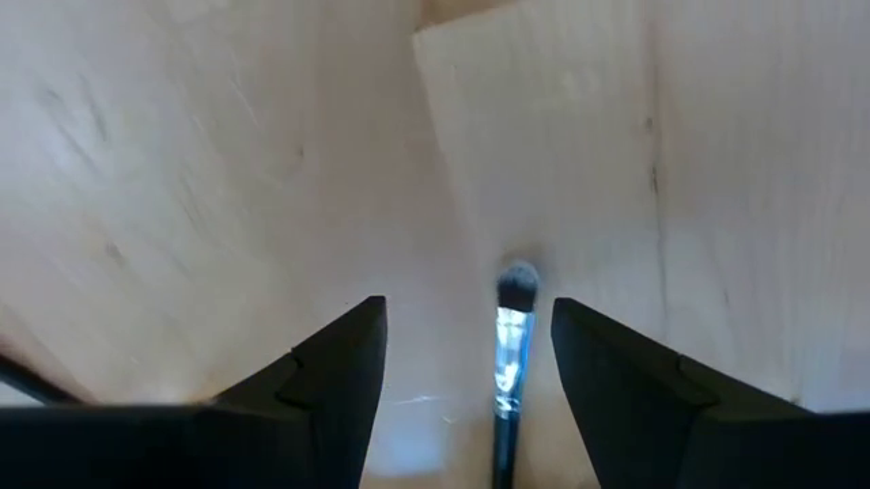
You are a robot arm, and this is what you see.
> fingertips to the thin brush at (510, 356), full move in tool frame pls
Right by 1.2cm; down by 2.0cm; forward by 1.2cm
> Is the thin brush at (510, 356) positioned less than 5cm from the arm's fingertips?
Yes
